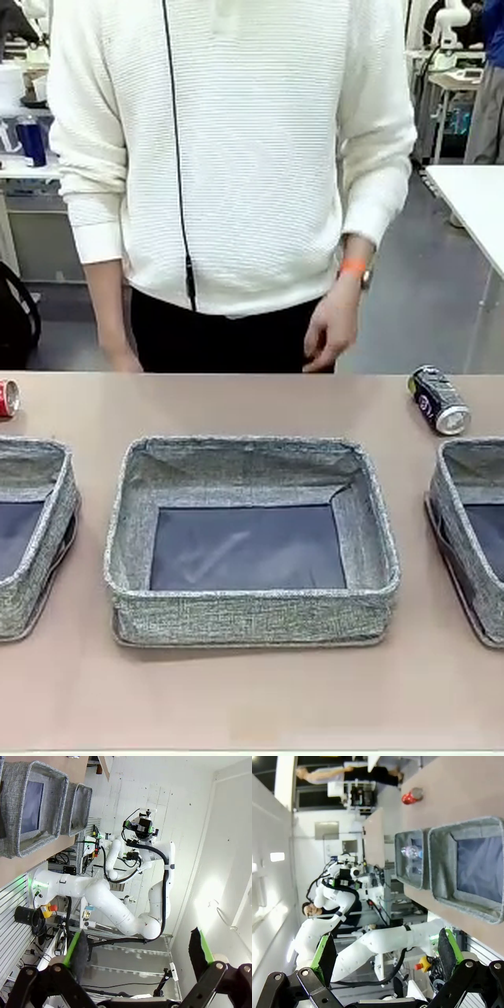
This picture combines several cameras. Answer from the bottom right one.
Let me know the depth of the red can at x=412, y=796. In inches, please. Approx. 28.9 in
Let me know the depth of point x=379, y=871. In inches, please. Approx. 80.4 in
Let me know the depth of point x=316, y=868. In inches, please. Approx. 232.8 in
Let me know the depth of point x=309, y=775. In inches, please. Approx. 103.0 in
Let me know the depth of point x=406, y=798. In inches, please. Approx. 31.0 in
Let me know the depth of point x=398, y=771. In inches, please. Approx. 124.2 in
